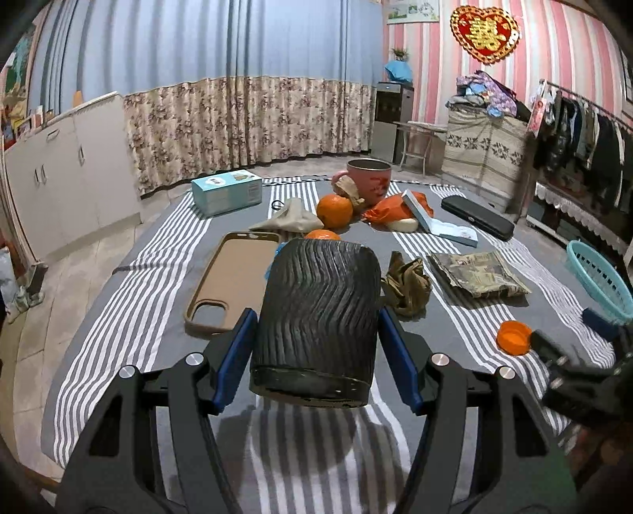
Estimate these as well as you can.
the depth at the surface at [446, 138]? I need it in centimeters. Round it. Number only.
195
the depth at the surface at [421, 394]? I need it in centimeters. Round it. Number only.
6
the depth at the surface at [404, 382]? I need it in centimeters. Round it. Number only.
7
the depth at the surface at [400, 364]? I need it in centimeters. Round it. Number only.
8
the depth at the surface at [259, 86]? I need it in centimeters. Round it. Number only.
193
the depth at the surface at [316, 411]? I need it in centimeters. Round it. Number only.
14
